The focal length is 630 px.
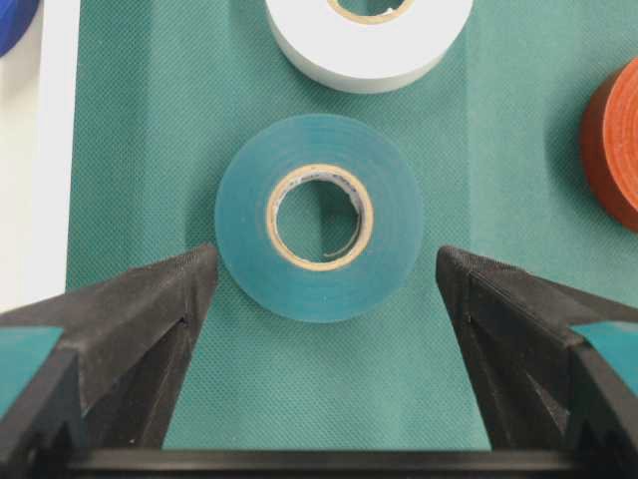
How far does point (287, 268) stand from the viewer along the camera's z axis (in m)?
0.22

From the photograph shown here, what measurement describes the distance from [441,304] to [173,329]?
0.12 meters

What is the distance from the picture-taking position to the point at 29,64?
0.768 ft

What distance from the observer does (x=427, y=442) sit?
229mm

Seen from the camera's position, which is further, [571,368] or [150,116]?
[150,116]

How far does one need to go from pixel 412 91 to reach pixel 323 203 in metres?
0.05

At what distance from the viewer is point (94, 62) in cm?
23.6

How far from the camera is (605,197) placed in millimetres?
233

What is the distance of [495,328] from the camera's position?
0.410 ft

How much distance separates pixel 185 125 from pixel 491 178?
0.12 meters

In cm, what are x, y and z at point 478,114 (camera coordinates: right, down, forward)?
(6.5, -4.6, 24.1)

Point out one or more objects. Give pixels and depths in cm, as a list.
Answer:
- white roll (369,41): 22.2 cm
- teal roll (319,214): 23.5 cm
- orange-red roll (613,140): 22.3 cm

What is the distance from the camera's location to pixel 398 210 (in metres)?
0.22

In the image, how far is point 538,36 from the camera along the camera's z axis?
24.4cm

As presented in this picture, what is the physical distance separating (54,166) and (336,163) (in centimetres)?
9.1

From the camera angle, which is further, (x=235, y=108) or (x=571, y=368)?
(x=235, y=108)

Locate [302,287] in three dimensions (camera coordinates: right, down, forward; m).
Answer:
(-0.002, 0.018, 0.215)

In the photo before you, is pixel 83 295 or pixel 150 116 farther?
pixel 150 116
